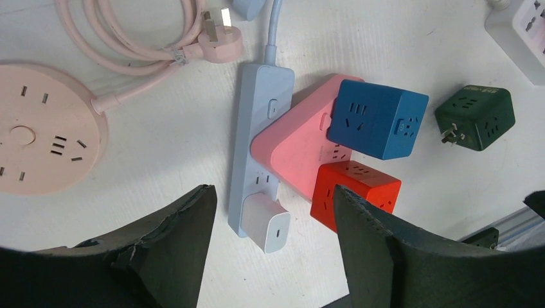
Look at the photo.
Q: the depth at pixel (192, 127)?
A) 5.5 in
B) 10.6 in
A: B
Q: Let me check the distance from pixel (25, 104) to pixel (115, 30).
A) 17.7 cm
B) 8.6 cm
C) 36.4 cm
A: B
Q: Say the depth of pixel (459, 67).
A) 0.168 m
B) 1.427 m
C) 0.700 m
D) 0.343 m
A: D
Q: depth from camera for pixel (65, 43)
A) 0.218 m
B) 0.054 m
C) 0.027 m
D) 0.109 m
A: A
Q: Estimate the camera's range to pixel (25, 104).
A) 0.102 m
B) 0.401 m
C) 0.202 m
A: C
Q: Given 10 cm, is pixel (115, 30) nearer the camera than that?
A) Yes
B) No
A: B
